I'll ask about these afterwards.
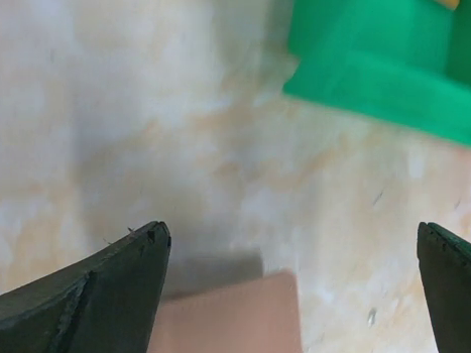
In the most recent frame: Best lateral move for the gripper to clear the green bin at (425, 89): left.
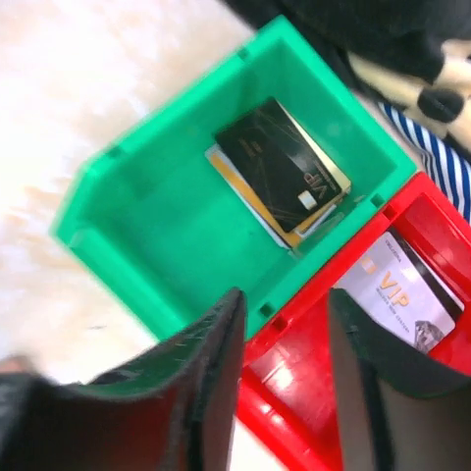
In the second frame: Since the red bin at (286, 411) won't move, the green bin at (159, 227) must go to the right in the image to meet it.
